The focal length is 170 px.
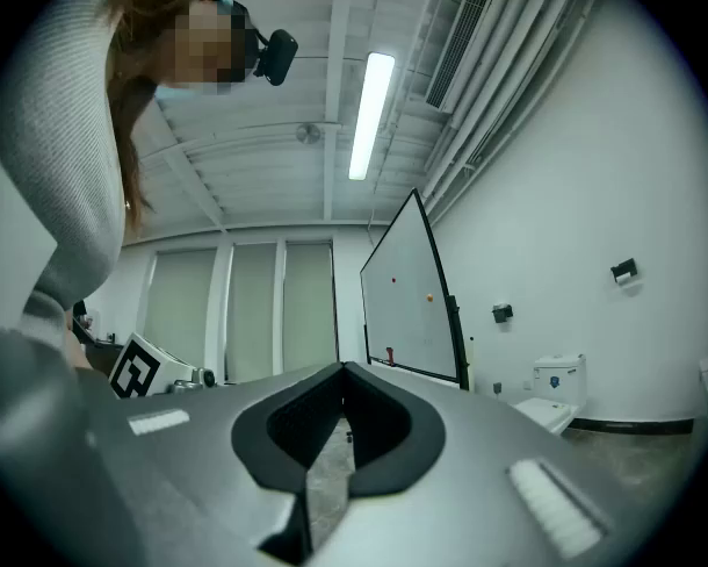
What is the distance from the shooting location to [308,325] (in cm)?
221.7

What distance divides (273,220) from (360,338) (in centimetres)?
204.0

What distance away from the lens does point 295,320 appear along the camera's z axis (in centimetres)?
221.2

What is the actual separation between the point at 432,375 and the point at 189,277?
126.87 inches

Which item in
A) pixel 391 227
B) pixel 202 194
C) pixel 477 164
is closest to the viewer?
pixel 391 227

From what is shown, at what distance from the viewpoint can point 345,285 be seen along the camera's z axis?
92.22 inches

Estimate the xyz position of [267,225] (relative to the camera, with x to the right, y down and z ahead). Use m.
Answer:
(-1.336, -0.887, 2.442)

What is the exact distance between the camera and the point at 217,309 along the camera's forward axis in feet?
6.341

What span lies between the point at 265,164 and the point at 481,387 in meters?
3.400

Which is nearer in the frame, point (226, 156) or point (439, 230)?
point (226, 156)

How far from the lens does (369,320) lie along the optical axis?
158.0 cm

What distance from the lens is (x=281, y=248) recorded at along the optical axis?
2.404 metres

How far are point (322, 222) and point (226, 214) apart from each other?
1.459 meters

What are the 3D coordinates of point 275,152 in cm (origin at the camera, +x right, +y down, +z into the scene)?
(-79.9, -134.2, 143.4)

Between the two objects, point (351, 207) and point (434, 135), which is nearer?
point (434, 135)

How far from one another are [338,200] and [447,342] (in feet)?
7.242

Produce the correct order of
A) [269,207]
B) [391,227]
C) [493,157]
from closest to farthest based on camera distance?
[391,227], [493,157], [269,207]

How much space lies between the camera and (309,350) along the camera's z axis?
2129 millimetres

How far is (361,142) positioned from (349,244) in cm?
146.4

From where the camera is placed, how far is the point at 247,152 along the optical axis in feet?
4.430

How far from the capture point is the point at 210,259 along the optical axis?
2205mm

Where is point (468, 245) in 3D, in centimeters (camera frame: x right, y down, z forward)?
(132.1, -42.7, 178.9)
